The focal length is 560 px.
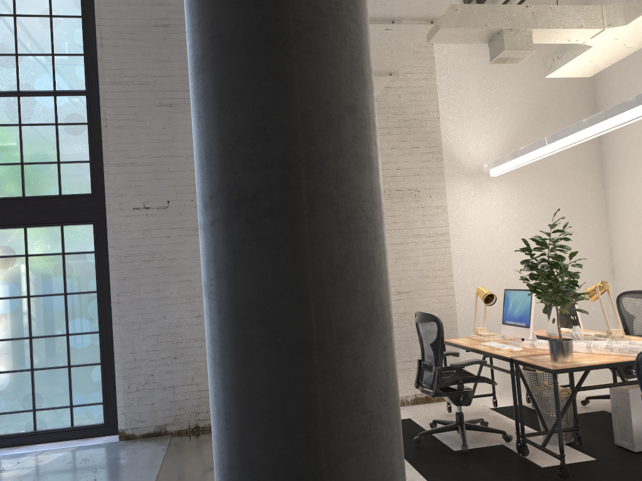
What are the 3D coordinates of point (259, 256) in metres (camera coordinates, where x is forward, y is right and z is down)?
(1.34, -0.15, 0.02)

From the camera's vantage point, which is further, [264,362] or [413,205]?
[413,205]

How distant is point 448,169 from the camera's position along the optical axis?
623 cm

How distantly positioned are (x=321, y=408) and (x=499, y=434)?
3.94m

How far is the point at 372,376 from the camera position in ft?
4.54

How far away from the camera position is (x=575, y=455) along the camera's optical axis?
4.11 m

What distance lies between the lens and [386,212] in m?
6.08

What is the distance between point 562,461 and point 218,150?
332 cm

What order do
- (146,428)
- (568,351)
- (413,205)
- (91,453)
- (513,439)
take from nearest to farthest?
(568,351), (513,439), (91,453), (146,428), (413,205)

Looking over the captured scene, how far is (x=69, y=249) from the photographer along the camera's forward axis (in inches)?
229

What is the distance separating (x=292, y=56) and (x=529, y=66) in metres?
5.94

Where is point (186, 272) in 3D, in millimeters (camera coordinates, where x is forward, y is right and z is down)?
(5683, -1375, 242)

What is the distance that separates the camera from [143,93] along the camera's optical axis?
5718 millimetres

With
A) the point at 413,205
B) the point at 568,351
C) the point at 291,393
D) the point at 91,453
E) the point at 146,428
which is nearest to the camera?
the point at 291,393

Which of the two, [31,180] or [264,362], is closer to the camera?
[264,362]

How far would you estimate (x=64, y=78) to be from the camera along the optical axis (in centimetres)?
590

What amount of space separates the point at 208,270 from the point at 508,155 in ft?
15.1

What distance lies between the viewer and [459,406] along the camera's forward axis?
4.58 meters

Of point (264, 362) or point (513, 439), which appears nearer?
point (264, 362)

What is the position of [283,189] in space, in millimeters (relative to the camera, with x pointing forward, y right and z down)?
(1338, -90, -144)

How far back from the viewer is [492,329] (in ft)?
20.4

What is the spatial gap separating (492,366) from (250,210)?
4.22m

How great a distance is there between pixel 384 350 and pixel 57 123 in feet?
18.2
